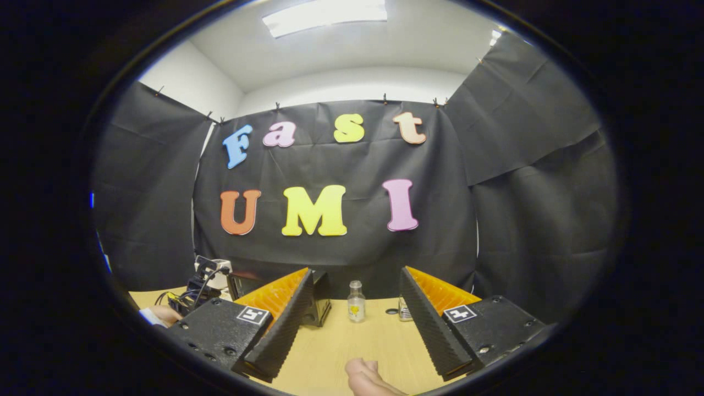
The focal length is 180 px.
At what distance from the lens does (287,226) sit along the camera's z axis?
886 millimetres

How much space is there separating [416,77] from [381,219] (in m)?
1.83

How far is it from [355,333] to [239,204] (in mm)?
962

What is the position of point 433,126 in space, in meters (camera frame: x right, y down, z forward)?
(0.532, -0.568, 0.984)

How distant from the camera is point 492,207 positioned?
68.1 centimetres

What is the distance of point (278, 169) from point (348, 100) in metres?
0.75

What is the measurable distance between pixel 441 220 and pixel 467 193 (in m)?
0.26

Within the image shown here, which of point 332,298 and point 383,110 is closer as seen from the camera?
point 332,298

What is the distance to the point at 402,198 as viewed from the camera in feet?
2.96

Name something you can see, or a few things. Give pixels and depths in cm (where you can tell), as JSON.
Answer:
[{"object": "oven", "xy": [322, 300], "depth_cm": 52.9}, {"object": "sleeve", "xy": [147, 314]}]

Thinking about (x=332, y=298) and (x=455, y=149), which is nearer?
(x=332, y=298)

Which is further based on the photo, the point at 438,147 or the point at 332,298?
the point at 438,147

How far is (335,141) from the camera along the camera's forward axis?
3.298 ft

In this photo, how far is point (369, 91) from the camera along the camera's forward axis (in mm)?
1340

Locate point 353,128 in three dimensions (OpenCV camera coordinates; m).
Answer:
(0.000, -0.517, 1.021)

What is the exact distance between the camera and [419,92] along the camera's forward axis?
1.31 meters

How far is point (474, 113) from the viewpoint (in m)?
0.72

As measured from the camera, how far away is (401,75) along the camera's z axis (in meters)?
1.43
